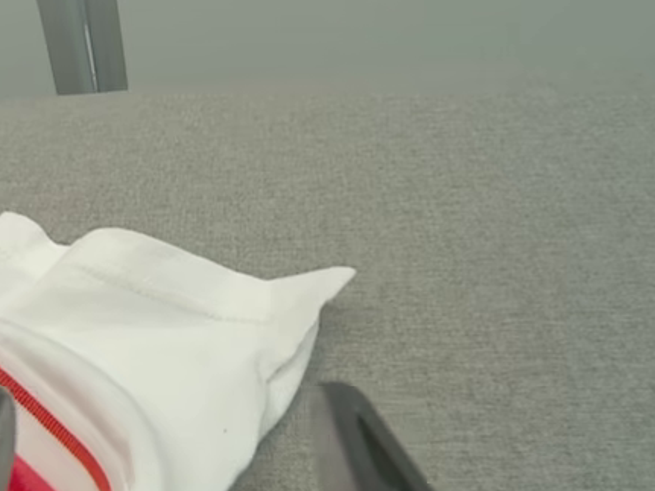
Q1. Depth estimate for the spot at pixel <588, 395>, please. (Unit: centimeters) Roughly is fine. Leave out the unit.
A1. 22

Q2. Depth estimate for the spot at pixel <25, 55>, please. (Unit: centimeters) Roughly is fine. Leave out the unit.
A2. 66

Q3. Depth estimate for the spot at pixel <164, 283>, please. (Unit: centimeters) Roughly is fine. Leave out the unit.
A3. 22

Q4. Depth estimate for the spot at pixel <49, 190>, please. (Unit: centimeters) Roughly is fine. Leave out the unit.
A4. 30

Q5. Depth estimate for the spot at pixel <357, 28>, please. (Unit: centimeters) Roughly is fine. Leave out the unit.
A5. 68

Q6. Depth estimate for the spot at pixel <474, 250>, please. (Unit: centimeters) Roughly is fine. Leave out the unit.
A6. 27

